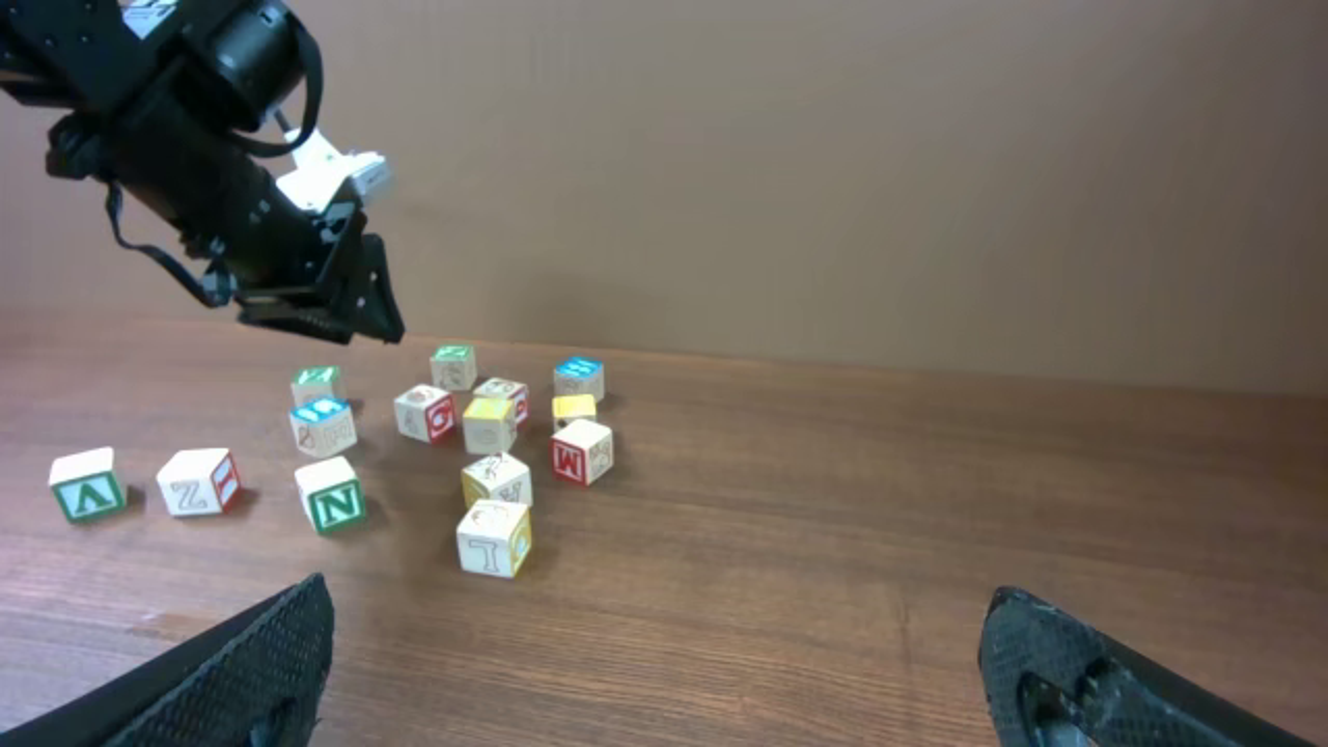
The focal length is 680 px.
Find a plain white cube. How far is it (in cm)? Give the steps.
Position in the image: (494, 540)
Edges: (457, 539), (532, 539)
Apparent size = 532 - 457 = 75 px
Real size ≈ 4.0 cm
Depth = focal length * real size / apparent size = 680 * 4.0 / 75 = 36.3 cm
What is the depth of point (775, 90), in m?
0.543
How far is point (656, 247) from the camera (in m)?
0.615
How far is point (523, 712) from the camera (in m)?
0.291
